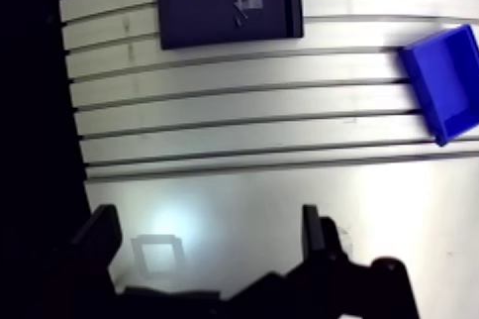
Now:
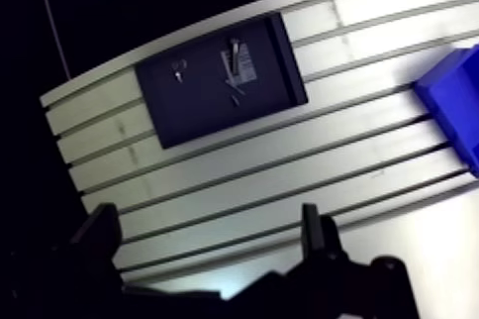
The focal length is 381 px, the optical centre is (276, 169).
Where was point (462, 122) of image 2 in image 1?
[438, 95]
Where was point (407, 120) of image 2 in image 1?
[388, 79]
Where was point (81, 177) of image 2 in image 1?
[75, 66]
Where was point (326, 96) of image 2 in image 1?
[320, 39]
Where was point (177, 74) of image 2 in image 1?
out of view
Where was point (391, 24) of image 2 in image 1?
out of view
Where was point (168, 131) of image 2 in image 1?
[171, 36]
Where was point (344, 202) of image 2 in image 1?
[314, 140]
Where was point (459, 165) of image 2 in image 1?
[427, 134]
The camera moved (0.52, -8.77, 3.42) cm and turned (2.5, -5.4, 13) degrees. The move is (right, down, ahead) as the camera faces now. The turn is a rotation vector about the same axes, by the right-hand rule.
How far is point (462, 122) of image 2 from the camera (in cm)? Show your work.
Same point in image 1: (438, 95)
Lens distortion: too large to triangulate
Depth ~ 51.4 cm
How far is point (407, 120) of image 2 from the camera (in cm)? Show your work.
Same point in image 1: (388, 79)
Lens distortion: too large to triangulate
Depth ~ 52.0 cm
